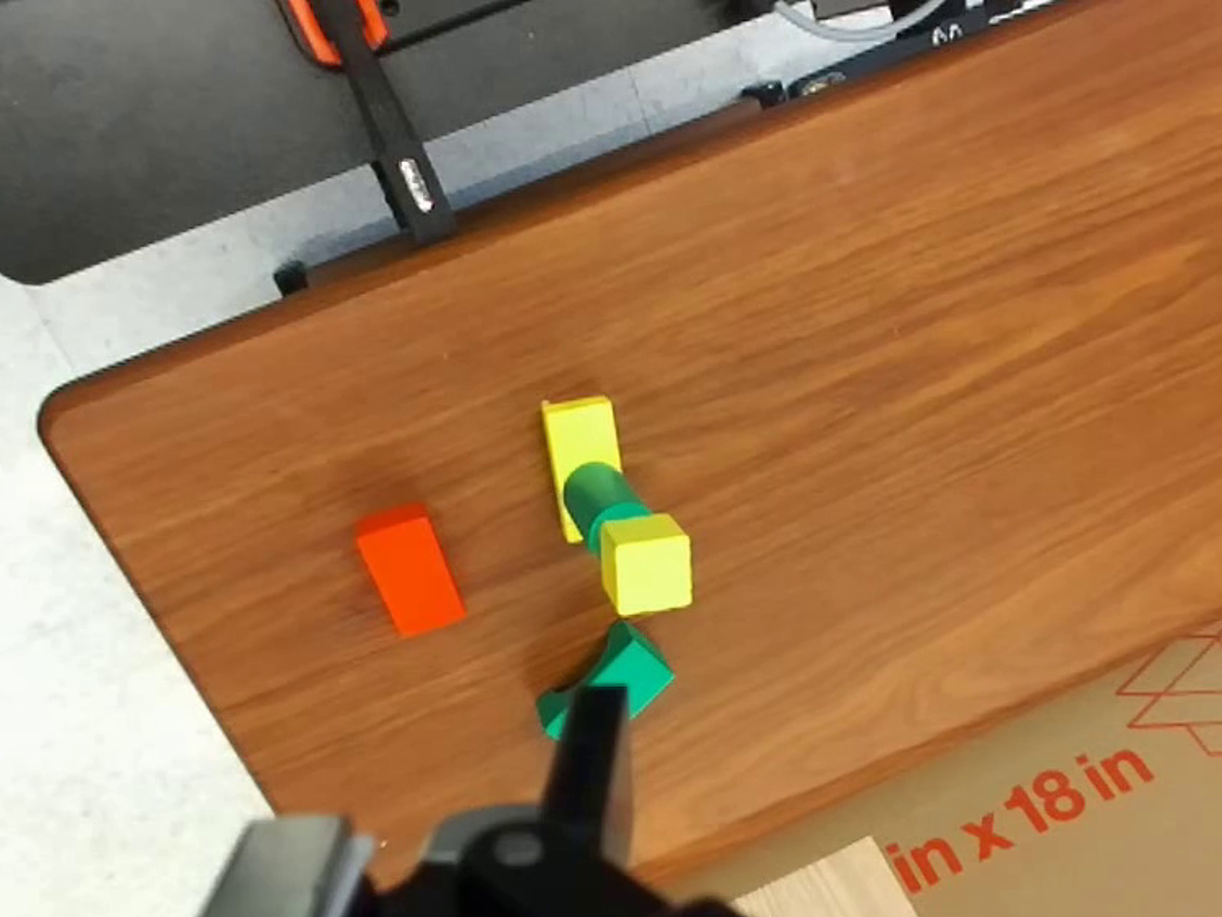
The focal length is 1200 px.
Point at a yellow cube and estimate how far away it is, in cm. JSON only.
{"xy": [646, 550], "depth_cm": 46.8}
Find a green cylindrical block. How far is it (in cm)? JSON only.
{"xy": [602, 500], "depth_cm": 50.3}
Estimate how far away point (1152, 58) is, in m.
0.565
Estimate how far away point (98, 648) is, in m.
1.210
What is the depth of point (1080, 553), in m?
0.661
